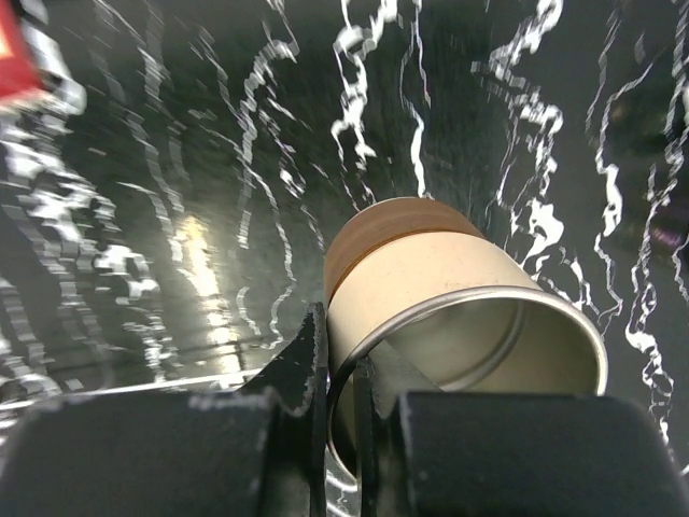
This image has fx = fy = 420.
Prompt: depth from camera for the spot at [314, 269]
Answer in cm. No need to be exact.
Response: 32 cm.

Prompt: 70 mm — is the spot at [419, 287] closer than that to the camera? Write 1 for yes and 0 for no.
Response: 0

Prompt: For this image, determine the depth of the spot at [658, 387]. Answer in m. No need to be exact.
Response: 0.37 m.

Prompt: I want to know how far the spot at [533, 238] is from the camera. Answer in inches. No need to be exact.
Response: 13 in.

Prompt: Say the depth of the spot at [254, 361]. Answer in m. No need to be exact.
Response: 0.34 m.

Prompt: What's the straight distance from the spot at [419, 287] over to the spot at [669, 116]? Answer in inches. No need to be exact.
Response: 12 in.

